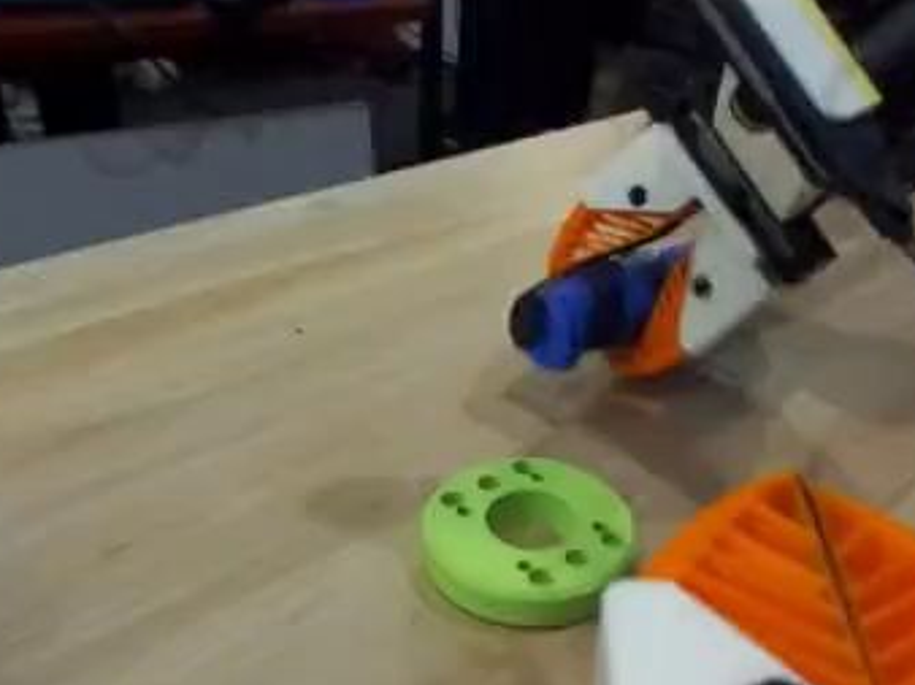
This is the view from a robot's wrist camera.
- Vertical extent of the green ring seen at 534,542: 2.1 cm
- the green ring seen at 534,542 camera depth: 42.2 cm
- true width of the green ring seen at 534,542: 8.7 cm
